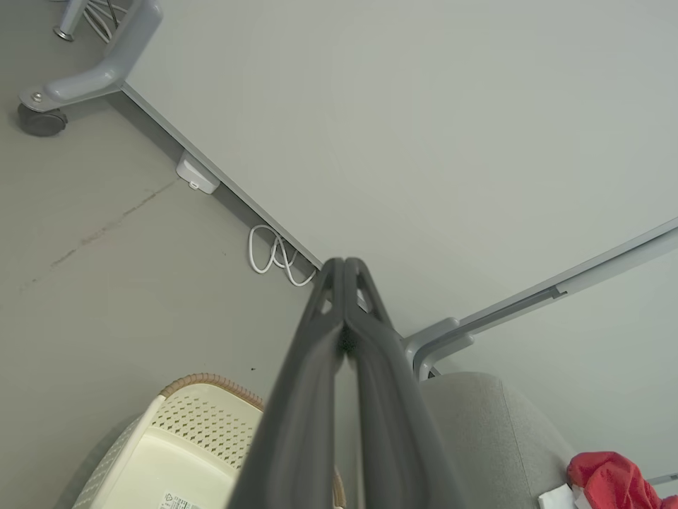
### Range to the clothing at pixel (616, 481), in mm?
Around 487mm.

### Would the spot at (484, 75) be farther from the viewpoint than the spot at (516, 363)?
no

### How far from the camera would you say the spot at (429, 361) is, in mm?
It's about 1006mm away.

